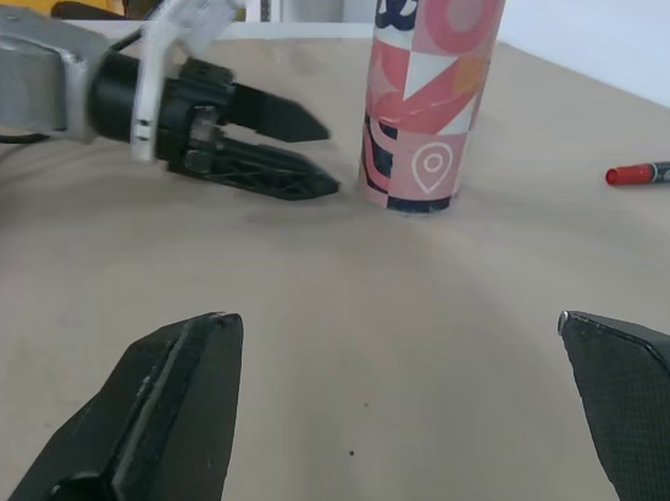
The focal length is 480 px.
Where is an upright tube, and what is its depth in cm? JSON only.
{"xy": [433, 99], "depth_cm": 25.6}
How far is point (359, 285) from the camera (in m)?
0.239
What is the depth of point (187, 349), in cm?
7.4
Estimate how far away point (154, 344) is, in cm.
7.4
